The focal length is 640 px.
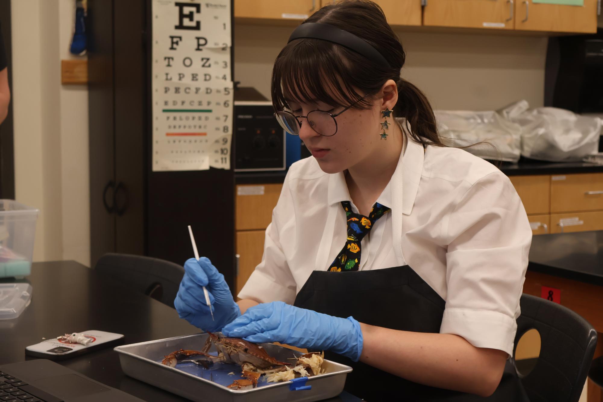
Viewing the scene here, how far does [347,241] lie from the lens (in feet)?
3.95

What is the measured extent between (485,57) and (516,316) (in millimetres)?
2962

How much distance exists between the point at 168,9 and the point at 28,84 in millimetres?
944

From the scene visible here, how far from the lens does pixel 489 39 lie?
3.74 metres

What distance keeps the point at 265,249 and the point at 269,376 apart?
19.8 inches

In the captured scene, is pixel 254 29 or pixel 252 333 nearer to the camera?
pixel 252 333

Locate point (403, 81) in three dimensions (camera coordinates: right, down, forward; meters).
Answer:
(0.20, -0.23, 1.23)

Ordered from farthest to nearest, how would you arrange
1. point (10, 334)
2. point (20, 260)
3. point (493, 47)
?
1. point (493, 47)
2. point (20, 260)
3. point (10, 334)

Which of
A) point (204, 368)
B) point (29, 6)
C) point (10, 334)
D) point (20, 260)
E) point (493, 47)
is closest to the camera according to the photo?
point (204, 368)

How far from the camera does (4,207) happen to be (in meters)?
1.70

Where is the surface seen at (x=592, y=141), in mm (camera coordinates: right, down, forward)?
(1530, -314, 3354)

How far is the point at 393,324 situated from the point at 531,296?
0.95 feet

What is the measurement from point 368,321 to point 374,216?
20cm

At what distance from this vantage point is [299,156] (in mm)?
2871

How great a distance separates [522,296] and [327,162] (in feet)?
1.49

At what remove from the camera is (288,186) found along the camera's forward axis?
1.35 meters

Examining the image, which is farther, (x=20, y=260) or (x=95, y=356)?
(x=20, y=260)

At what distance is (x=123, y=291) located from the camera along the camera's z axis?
1409mm

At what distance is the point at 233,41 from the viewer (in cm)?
247

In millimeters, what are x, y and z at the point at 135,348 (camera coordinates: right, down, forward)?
(-240, 214, 926)

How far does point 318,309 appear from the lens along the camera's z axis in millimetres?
1165

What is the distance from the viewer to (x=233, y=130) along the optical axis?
2.49 m
